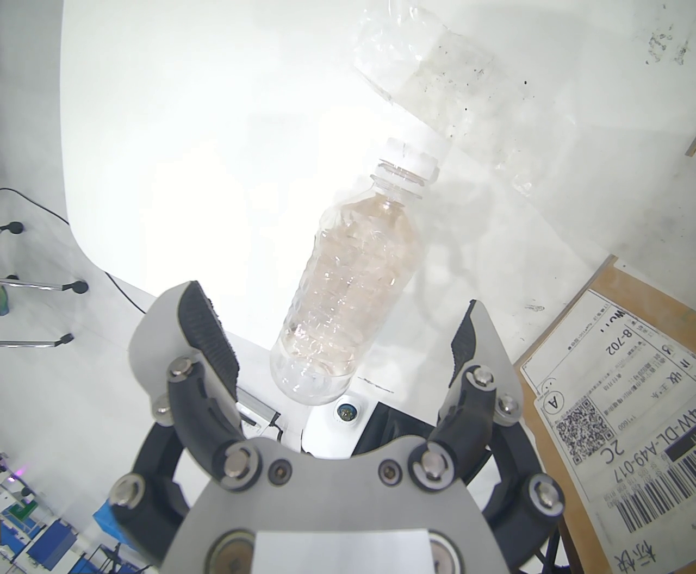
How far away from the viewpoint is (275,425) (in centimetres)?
132.2

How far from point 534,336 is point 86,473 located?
3.450m

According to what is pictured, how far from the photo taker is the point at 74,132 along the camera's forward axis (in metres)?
0.207

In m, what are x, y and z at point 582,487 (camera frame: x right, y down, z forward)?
(0.121, 0.099, 0.116)

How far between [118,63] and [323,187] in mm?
184

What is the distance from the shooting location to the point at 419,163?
0.419ft

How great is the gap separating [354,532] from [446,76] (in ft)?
0.664

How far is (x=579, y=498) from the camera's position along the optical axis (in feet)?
0.375

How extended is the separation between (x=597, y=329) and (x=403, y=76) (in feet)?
0.621

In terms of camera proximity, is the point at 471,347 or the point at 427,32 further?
the point at 427,32

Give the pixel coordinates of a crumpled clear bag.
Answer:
(435, 70)

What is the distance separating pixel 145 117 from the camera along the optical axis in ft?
0.624

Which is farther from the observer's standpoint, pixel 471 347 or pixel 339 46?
pixel 339 46

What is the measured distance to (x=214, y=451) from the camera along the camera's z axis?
62mm

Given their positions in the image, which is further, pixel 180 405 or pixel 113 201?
pixel 113 201

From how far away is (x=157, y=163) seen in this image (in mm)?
204

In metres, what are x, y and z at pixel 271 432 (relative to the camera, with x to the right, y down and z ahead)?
(-0.350, 0.741, 1.328)

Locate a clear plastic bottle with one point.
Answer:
[352, 270]

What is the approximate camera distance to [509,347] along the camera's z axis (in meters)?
0.203
